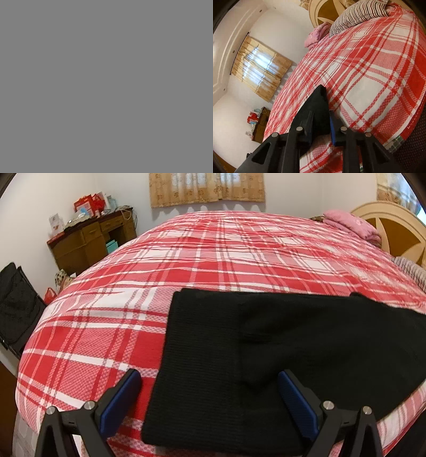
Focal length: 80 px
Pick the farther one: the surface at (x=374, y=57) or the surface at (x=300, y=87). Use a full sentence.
In terms of distance to the camera, between the surface at (x=374, y=57) and the surface at (x=300, y=87) the larger belongs to the surface at (x=300, y=87).
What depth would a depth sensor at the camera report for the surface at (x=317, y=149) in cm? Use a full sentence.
The surface at (x=317, y=149) appears at a camera distance of 9.8 cm.
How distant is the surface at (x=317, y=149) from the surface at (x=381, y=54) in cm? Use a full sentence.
In the real scene, the surface at (x=381, y=54) and the surface at (x=317, y=149) are separated by 17.2 cm, point to point.
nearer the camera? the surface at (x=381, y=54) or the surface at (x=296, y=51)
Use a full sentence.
Of the surface at (x=296, y=51) and the surface at (x=381, y=54), the one nearer the lens is the surface at (x=381, y=54).
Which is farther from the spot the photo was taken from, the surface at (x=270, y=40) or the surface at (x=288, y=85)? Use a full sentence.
Of the surface at (x=270, y=40) and the surface at (x=288, y=85), the camera is farther from the surface at (x=270, y=40).
